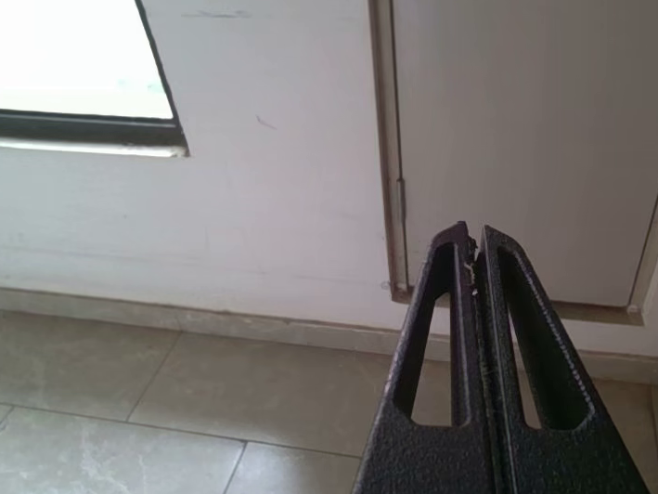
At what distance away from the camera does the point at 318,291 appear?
145.5 cm

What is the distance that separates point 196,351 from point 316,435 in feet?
1.41

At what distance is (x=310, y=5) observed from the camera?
3.373ft

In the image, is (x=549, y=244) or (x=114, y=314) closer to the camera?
(x=549, y=244)

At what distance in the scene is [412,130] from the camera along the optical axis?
1149mm

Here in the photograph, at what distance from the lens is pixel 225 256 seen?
147.0 cm

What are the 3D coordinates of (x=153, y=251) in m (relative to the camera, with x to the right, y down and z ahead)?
(-0.412, 0.012, 1.534)

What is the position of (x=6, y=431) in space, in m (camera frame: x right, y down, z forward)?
(-0.744, 0.435, 1.521)

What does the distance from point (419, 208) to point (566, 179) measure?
12.08 inches

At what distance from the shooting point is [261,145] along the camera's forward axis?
1234mm

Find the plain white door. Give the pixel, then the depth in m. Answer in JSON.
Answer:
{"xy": [549, 107], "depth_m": 1.033}

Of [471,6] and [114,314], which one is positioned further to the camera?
[114,314]

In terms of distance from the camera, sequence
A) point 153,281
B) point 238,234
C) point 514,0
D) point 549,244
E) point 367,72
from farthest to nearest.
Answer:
1. point 153,281
2. point 238,234
3. point 549,244
4. point 367,72
5. point 514,0

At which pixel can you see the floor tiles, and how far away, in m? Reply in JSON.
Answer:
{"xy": [57, 450], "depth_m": 1.452}

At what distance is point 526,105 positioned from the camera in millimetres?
1045

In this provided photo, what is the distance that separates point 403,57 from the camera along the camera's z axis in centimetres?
106.3

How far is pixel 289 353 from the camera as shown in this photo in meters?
1.57

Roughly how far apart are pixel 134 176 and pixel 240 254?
28.1cm

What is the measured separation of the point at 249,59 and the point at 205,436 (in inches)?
32.65
